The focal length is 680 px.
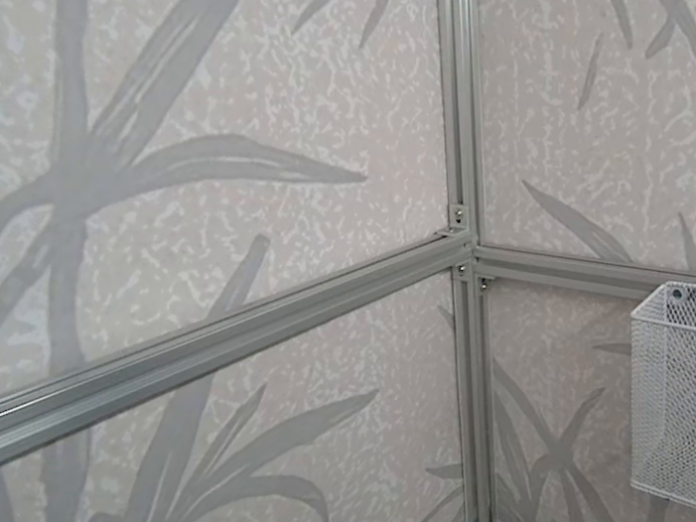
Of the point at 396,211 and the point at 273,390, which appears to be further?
the point at 396,211

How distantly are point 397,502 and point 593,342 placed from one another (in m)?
0.301

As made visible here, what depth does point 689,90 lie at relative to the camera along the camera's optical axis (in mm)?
608

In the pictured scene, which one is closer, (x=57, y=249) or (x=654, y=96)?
(x=57, y=249)

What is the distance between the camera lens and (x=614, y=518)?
780 mm

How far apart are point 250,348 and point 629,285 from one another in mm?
382

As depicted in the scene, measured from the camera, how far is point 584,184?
713 millimetres

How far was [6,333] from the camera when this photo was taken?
52.1cm

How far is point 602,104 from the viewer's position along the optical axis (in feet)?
2.219

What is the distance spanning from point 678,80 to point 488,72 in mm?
225

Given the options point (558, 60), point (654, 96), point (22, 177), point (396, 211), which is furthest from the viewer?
point (396, 211)

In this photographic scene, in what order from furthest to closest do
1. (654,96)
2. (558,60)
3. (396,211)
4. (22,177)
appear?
1. (396,211)
2. (558,60)
3. (654,96)
4. (22,177)

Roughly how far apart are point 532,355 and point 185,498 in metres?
0.418

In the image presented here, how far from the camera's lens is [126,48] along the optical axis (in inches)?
21.66

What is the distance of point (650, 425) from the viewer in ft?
1.933

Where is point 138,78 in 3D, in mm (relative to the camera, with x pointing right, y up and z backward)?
(-146, 126, -560)

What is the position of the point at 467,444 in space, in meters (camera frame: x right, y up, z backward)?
(0.166, -0.234, -0.899)

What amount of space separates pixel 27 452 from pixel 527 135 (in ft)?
1.767

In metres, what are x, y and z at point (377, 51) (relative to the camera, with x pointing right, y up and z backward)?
(0.036, 0.199, -0.715)

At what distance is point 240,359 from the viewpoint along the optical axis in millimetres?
650

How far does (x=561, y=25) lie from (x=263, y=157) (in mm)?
334

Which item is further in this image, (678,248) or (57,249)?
(678,248)

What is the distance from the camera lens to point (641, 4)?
24.65 inches
